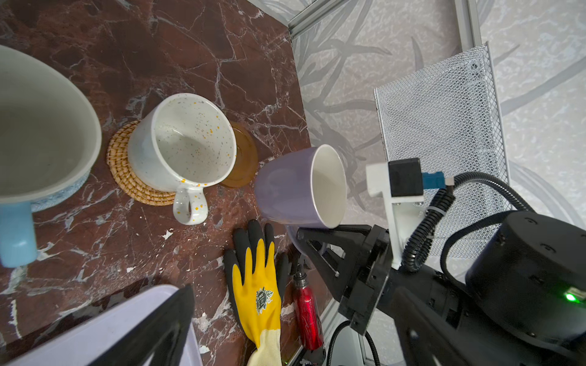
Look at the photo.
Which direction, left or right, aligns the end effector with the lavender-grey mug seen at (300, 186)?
right

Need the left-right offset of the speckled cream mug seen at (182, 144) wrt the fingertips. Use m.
left 0.148m

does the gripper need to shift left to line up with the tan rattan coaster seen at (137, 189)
yes

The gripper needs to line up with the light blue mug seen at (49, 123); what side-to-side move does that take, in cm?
left 20.4cm

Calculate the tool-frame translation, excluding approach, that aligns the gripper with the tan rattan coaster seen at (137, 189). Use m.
left 0.182m and down 0.030m

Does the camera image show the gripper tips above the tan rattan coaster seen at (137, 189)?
no

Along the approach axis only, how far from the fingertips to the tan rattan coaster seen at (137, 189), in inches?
6.2in

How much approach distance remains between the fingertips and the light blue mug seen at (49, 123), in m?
0.118m

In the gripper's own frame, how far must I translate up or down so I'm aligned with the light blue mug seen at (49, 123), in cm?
up 5.1cm

